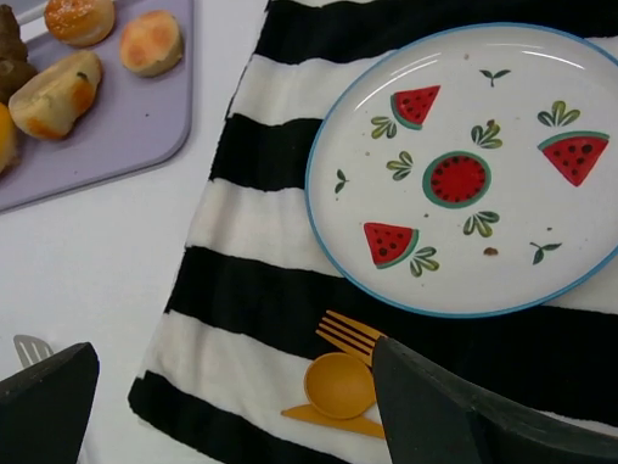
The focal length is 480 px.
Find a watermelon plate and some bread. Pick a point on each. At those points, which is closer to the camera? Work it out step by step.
Watermelon plate: pixel (312, 175), depth ≈ 34.6 cm
Bread: pixel (54, 96), depth ≈ 44.8 cm
Comparison: 34.6 < 44.8
Closer: watermelon plate
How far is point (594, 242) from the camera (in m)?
0.268
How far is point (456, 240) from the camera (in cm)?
30.3
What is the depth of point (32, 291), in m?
0.464
